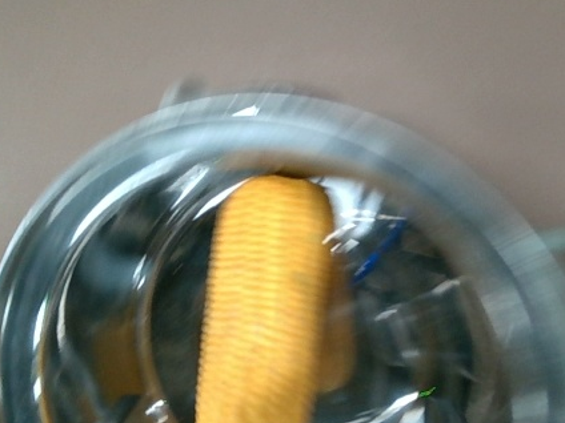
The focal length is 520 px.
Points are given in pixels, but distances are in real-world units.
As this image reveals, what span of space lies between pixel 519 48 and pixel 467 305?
0.480 ft

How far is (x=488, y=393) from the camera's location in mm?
212

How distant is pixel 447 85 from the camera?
0.281 meters

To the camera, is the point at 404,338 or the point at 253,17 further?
the point at 253,17

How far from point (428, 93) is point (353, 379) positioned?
160 millimetres

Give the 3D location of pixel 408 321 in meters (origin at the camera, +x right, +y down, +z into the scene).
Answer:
(0.058, 0.051, 0.233)

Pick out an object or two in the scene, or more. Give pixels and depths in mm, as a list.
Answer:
- corn (263, 345): 201 mm
- pot (521, 291): 202 mm

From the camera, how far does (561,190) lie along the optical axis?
26.6 centimetres

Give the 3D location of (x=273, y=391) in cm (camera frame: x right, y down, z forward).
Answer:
(-0.3, 7.0, 19.8)

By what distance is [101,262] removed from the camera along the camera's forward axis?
0.792 feet

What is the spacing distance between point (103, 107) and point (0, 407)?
191mm

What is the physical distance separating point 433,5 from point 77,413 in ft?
0.898

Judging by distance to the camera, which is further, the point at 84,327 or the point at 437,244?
the point at 84,327

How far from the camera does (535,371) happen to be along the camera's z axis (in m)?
0.199

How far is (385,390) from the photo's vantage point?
23.7 centimetres

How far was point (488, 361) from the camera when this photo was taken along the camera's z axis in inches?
8.32

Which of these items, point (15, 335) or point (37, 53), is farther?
point (37, 53)

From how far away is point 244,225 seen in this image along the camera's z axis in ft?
0.682
